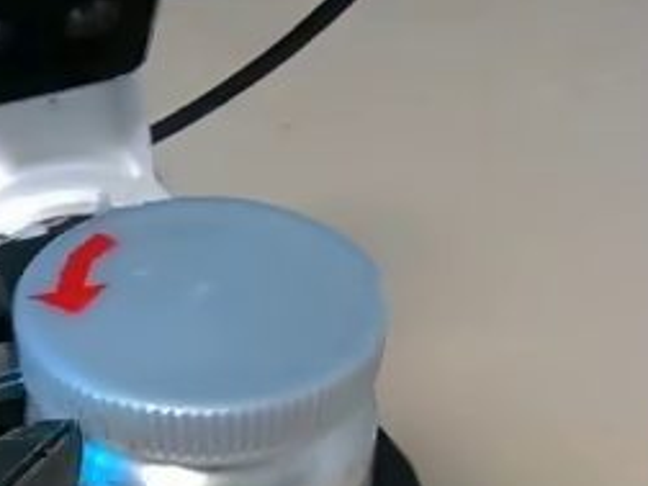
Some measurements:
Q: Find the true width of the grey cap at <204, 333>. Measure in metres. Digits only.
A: 0.053
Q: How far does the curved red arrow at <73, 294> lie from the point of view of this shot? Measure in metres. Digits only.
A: 0.150
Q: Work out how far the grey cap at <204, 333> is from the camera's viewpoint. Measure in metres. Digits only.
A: 0.143
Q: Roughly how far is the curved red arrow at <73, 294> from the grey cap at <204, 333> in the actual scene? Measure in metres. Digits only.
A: 0.022
